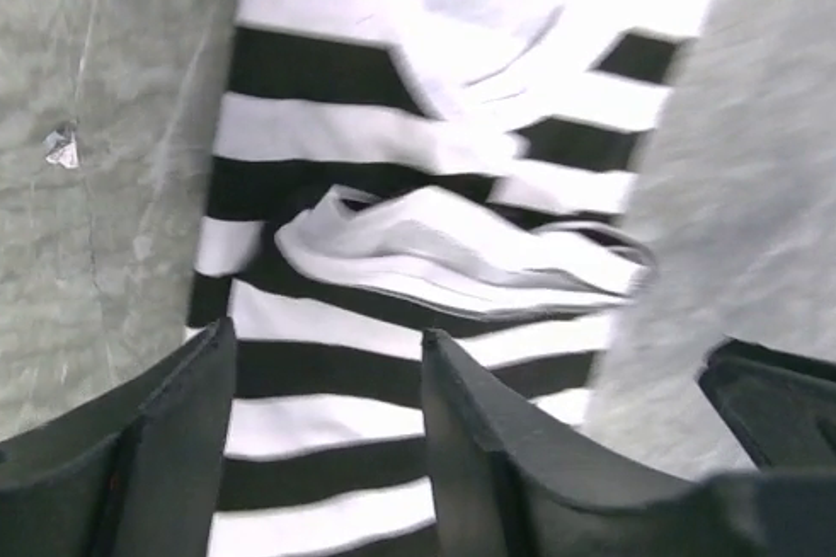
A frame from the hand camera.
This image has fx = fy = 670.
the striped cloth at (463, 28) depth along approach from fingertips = 129 millimeters
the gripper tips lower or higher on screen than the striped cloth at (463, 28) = lower
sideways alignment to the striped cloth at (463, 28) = right by 43 millimeters
